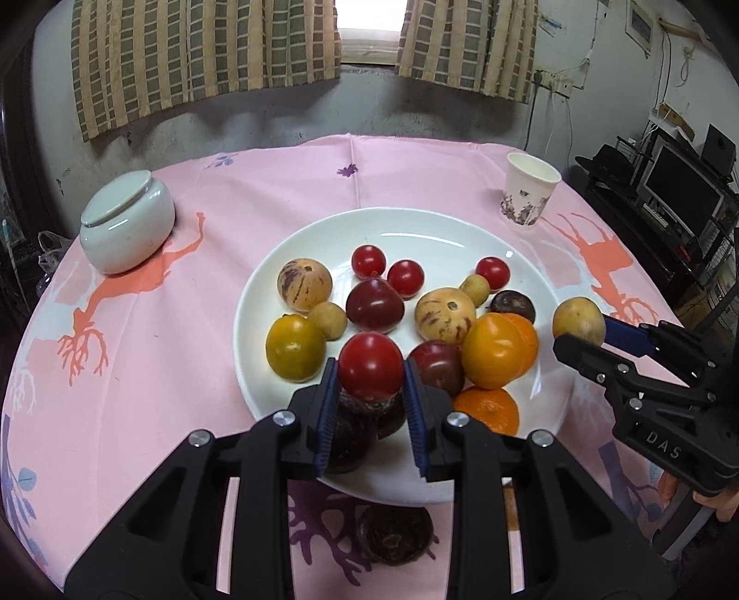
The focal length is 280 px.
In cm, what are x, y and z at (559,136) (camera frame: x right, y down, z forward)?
(80.7, -66.7, 87.0)

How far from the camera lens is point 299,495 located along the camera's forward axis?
13.2cm

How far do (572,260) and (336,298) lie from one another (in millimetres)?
286

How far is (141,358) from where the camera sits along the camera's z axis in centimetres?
17.7

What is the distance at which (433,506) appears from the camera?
0.134 metres

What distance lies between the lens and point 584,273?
0.268 meters

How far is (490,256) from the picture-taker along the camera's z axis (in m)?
0.257

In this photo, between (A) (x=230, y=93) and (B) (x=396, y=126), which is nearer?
(A) (x=230, y=93)

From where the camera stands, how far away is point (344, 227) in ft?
0.860

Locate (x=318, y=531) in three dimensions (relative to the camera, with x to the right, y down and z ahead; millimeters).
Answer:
(-29, 138, 118)

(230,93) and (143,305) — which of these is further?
(230,93)

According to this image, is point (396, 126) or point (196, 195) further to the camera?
point (396, 126)

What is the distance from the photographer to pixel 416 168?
15.31 inches

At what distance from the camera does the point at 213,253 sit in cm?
26.4

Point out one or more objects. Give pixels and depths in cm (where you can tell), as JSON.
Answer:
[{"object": "red cherry tomato", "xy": [370, 366], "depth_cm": 10.5}, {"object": "pink tablecloth", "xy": [184, 240], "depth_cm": 27.8}, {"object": "lidded ceramic jar", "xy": [127, 221]}, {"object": "white plate", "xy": [258, 295], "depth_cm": 20.1}]

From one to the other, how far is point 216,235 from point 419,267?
0.713 ft

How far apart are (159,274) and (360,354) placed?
25.9cm

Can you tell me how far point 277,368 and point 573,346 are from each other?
0.577 feet
